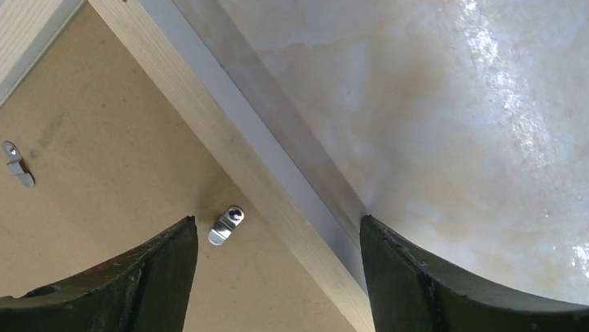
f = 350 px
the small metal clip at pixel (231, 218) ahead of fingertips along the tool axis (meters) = 0.006
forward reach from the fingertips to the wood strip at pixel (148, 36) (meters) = 0.027
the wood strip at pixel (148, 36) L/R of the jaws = left
